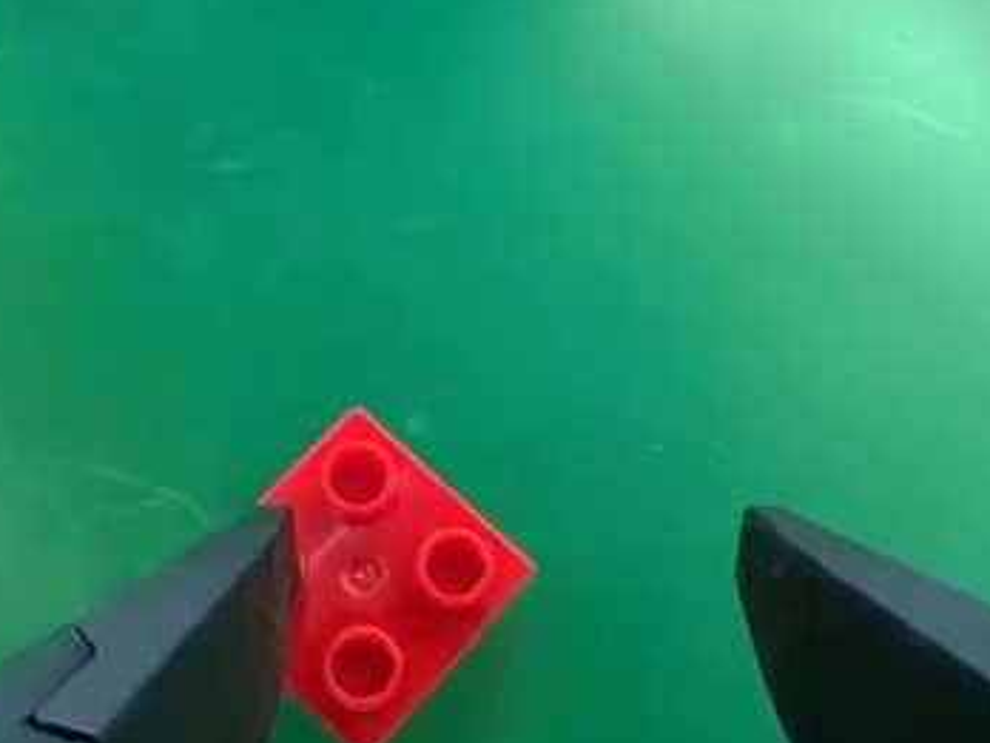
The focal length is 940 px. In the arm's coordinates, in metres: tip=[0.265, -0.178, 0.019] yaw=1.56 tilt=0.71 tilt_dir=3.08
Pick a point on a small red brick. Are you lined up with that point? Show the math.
Small red brick: pixel (396, 573)
Spot straight below the gripper: (534, 579)
Gap right in the picture ≈ -0.017 m
Gap up in the picture ≈ 0.000 m
Picture right, in the arm's axes = (cos(yaw), sin(yaw)) = (cos(1.56), sin(1.56)) = (0.011, 1.000)
Picture up, in the arm's axes = (-sin(yaw), cos(yaw)) = (-1.000, 0.011)
Move = gap right × picture right + gap up × picture up = -0.017 × (0.011, 1.000) + 0.000 × (-1.000, 0.011) = (0.000, -0.017) m
New position = tip + move = (0.265, -0.178) + (0.000, -0.017) = (0.265, -0.195) m
Length of the move = √(0.000² + (-0.017)²) = 0.017 m
Lined up (within 0.02 m)? 0.017 < 0.02, so yes
